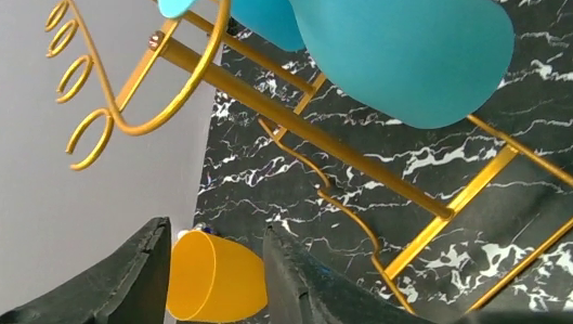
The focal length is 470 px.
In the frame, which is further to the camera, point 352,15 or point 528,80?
point 528,80

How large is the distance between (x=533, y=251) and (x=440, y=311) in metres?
0.092

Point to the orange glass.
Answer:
(220, 279)

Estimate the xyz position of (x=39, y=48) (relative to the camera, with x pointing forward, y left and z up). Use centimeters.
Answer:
(61.6, 34.5, 16.0)

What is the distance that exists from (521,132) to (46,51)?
58.5 centimetres

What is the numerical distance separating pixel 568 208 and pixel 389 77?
22.3 cm

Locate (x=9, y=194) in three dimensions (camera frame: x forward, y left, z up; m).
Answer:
(0.560, 0.358, -0.042)

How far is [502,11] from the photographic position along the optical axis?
276 millimetres

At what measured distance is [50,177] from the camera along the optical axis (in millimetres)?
602

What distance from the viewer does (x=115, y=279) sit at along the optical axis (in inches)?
3.58

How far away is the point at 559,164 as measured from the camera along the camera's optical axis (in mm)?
401

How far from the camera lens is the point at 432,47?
249 mm

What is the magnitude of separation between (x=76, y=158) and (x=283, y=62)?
0.331 m

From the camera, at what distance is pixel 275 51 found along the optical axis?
724 millimetres

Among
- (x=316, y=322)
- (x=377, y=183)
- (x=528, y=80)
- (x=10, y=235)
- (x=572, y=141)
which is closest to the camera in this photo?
(x=316, y=322)

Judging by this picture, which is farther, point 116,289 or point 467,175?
point 467,175

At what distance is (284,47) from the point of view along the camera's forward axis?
401 millimetres

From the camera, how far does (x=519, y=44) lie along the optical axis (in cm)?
45.7
